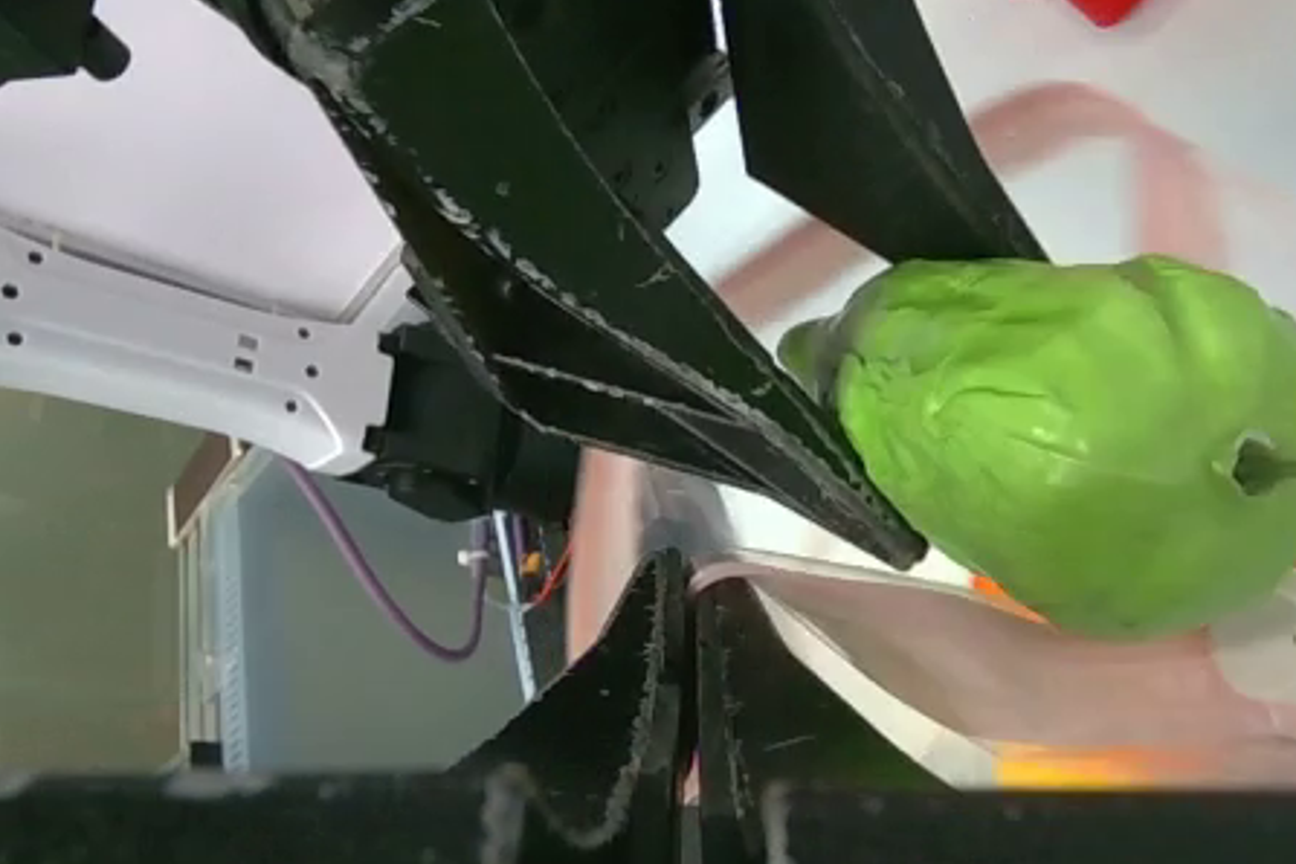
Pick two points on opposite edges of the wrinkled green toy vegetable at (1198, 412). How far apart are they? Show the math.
Actual size ~ 5.0 cm
Edges: (1195, 266), (1204, 623)
Size in the image = sqrt((1204 - 1195)**2 + (623 - 266)**2) = 357 px
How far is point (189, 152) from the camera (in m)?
0.768
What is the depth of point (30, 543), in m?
1.469
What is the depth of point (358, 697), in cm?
77.7
